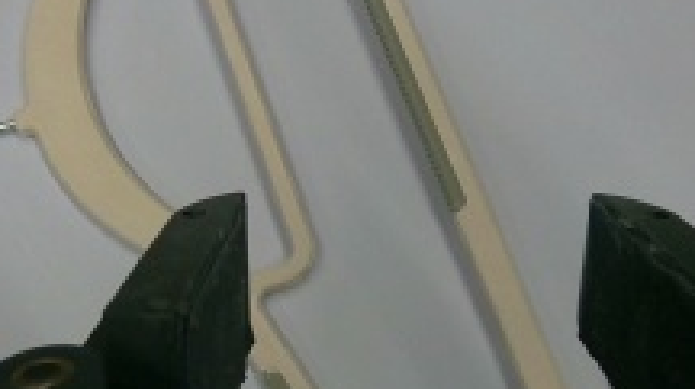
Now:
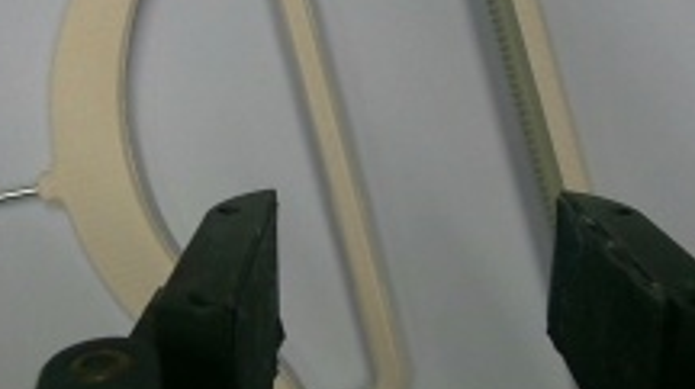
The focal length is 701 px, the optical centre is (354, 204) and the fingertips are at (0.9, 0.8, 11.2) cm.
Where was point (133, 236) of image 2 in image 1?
[94, 156]
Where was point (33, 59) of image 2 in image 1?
[9, 30]
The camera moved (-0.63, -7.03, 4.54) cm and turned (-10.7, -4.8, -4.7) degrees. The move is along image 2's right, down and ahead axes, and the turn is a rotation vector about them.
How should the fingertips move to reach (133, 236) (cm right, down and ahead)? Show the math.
In image 1: (94, 156)
Lens distortion: small
Corrected for the turn = (94, 156) rotated by (10.7, 4.8, 4.7) degrees = (162, 5)
Shift in y = 5 - 236 = -231 px
Pixels from centre = 5 - 204 = -199 px
Depth = (focal length × move down - pixels from centre × move ahead) / shift = (701 × (-7.03) - (-199) × 4.54) / (-231) = (-4928.03 - (-903.46)) / (-231) = -4024.57 / (-231) = 17.4 cm
Right of the camera = (x - centre x) × depth / focal length = (133 - 354) × 17.4 / 701 = -5.5 cm
Down from the camera = (y - centre y) × depth / focal length = (236 - 204) × 17.4 / 701 = 0.8 cm
Offset = (right, down, depth) - fingertips = (-5.5, 0.8, 17.4) - (0.9, 0.8, 11.2) = (-6.4, 0.0, 6.2) cm
If I closed now, would that point be between the fingertips? no
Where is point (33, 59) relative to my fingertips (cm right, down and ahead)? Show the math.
In image 1: (9, 30)
Lens distortion: small
Corrected for the turn = (9, 30) rotated by (10.7, 4.8, 4.7) degrees = (79, -135)
Shift in y = -135 - 59 = -194 px
Pixels from centre = -135 - 204 = -339 px
Depth = (focal length × move down - pixels from centre × move ahead) / shift = (701 × (-7.03) - (-339) × 4.54) / (-194) = (-4928.03 - (-1539.06)) / (-194) = -3388.97 / (-194) = 17.5 cm
Right of the camera = (x - centre x) × depth / focal length = (33 - 354) × 17.5 / 701 = -8.0 cm
Down from the camera = (y - centre y) × depth / focal length = (59 - 204) × 17.5 / 701 = -3.6 cm
Offset = (right, down, depth) - fingertips = (-8.0, -3.6, 17.5) - (0.9, 0.8, 11.2) = (-8.9, -4.4, 6.3) cm
If I closed now, would that point be between the fingertips? no
